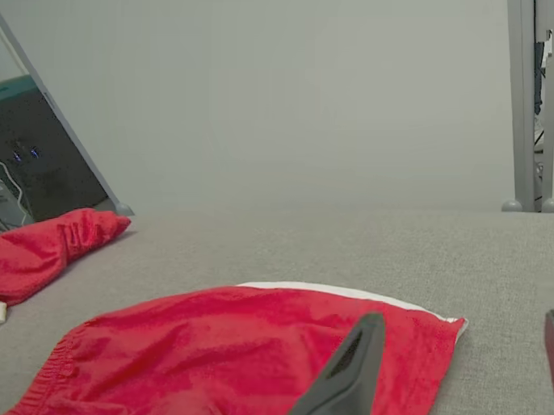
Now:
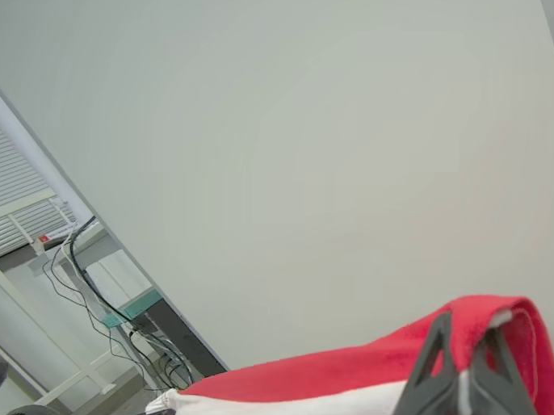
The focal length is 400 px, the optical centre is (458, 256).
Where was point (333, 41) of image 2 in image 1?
out of view
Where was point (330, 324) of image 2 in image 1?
[244, 129]
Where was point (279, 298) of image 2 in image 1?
[189, 98]
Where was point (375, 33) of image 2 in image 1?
out of view
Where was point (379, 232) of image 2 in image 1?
[318, 26]
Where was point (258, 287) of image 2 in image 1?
[166, 84]
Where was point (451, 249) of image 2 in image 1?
[382, 50]
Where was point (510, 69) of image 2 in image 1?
out of view
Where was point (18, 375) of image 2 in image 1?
out of view
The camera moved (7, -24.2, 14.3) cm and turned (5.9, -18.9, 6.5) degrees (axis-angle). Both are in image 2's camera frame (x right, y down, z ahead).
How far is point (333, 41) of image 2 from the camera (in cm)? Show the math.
In image 1: out of view, so can't triangulate
Depth by eye: about 42.1 cm
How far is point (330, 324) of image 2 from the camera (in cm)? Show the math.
In image 1: (244, 129)
Lens distortion: small
With the camera's turn undone = (244, 129) rotated by (-5.9, 18.9, -6.5) degrees = (387, 199)
Shift in y = 199 - 324 = -125 px
Pixels from centre = 199 - 256 = -57 px
Depth = (focal length * move down - pixels from centre * move ahead) / shift = (400 * (-24.2) - (-57) * 14.3) / (-125) = (-9680 - (-815.1)) / (-125) = -8864.9 / (-125) = 70.9 cm
